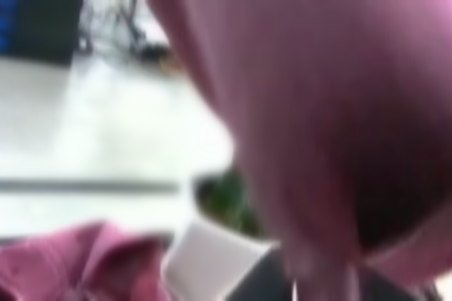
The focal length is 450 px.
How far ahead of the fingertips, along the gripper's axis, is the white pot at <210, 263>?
303 mm.
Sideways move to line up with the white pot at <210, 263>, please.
Left by 77 mm.
